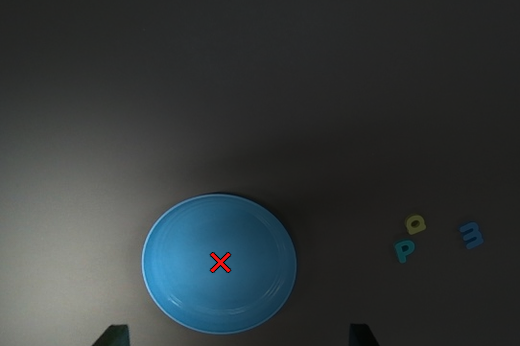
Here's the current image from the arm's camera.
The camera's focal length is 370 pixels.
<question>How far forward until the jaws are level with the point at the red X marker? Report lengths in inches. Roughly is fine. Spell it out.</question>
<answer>thirteen inches</answer>
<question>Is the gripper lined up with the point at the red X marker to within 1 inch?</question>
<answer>no</answer>
